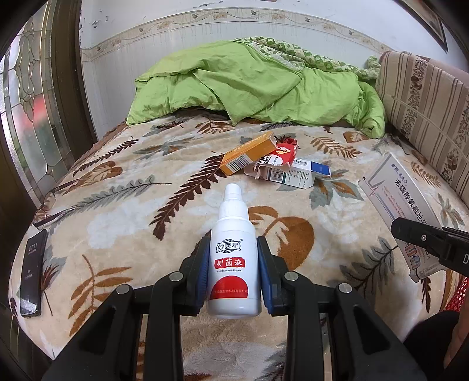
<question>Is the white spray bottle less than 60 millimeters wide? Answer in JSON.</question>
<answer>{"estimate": true}</answer>
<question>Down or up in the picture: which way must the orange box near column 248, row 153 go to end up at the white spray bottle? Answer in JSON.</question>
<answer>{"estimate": "down"}</answer>
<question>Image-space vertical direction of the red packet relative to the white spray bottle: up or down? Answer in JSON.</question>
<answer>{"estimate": "up"}</answer>
